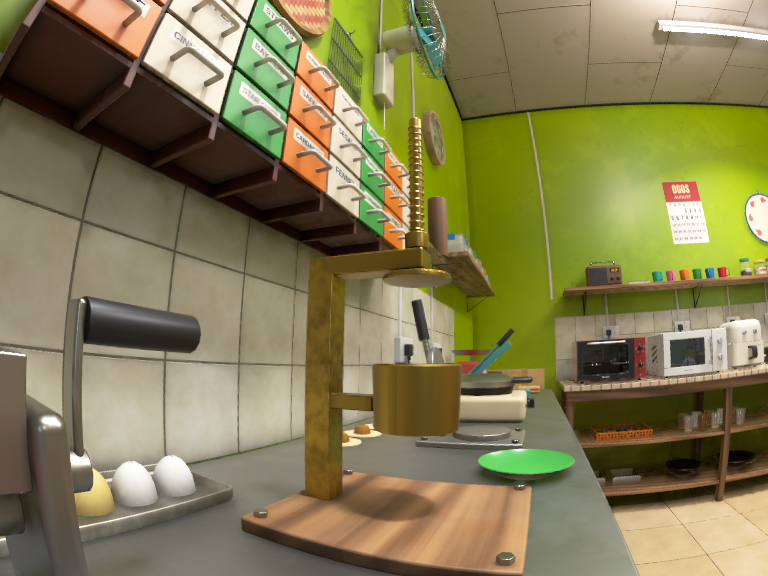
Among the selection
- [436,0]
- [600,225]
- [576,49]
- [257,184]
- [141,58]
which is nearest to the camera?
[141,58]

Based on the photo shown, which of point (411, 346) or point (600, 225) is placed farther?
point (600, 225)

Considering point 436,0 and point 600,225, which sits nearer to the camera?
point 436,0

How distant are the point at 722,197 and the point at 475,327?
90.12 inches

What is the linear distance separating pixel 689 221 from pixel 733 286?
0.60 metres

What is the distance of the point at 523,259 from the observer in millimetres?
2693

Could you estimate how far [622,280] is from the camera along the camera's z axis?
238.1 centimetres

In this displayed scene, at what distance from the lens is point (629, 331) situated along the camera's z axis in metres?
2.30

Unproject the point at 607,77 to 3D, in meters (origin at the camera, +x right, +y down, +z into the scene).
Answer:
(1.700, -1.601, 2.280)

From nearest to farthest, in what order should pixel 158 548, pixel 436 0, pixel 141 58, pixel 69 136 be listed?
pixel 158 548, pixel 141 58, pixel 69 136, pixel 436 0

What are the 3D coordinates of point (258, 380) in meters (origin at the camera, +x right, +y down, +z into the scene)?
(-0.217, 0.160, 0.629)

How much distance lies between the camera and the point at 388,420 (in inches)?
12.44

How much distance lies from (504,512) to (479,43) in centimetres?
267.3

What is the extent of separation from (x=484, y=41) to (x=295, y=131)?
228.1 centimetres

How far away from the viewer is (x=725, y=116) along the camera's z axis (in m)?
2.14

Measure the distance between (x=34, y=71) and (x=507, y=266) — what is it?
9.195ft

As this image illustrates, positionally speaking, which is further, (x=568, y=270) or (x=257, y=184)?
(x=568, y=270)

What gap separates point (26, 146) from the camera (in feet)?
0.87

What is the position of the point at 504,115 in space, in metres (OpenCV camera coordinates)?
(1.024, -1.466, 2.940)

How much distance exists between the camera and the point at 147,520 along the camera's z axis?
0.822 ft

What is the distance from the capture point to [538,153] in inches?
109.27

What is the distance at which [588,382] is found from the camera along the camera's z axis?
211.4 centimetres

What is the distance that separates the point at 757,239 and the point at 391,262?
3296mm
